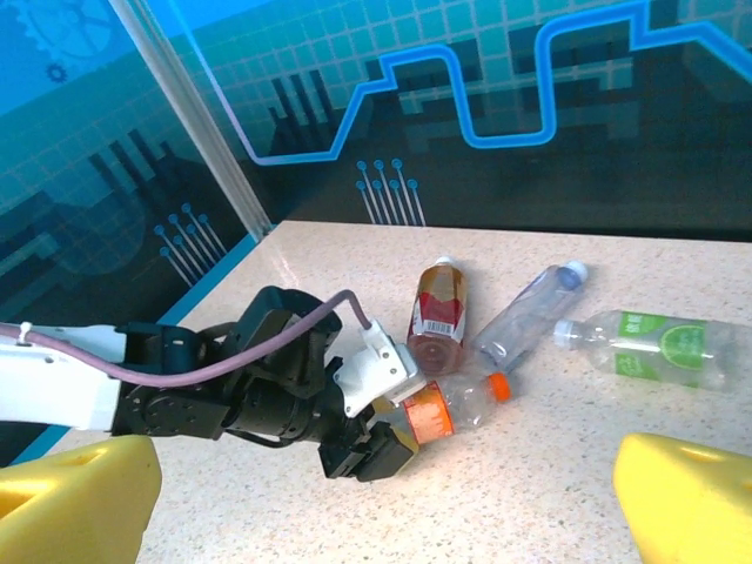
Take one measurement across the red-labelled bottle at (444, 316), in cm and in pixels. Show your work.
True span ≈ 6.1 cm
Opposite edges: (412, 314), (464, 318)
Apparent span = √((464 - 412)² + (318 - 314)²) = 52 px
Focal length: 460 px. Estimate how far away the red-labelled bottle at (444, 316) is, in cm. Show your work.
Depth = focal length · true span / apparent span = 460 · 6.1 / 52 = 54.0 cm
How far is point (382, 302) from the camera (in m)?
0.705
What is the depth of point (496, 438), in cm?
47.8
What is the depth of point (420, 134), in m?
0.709
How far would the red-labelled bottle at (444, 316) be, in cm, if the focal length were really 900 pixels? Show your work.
Depth = focal length · true span / apparent span = 900 · 6.1 / 52 = 105.6 cm
